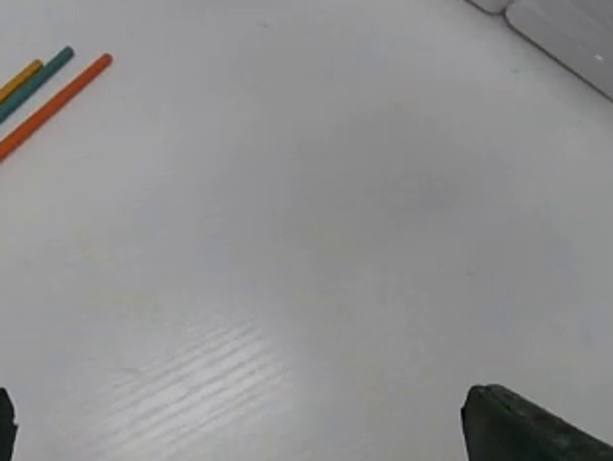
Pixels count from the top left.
Which lies at the greater depth: the spot at 519,135 or the spot at 260,446?
Answer:
the spot at 519,135
Please report the distance between the lens and the spot at 186,109. Measure in cm.
Answer:
34.8 centimeters
What's the camera's distance to the spot at 517,119? Measure in cm.
Answer:
41.5 centimeters
which one closer to camera, the spot at 250,329 or the spot at 301,12?
Answer:
the spot at 250,329
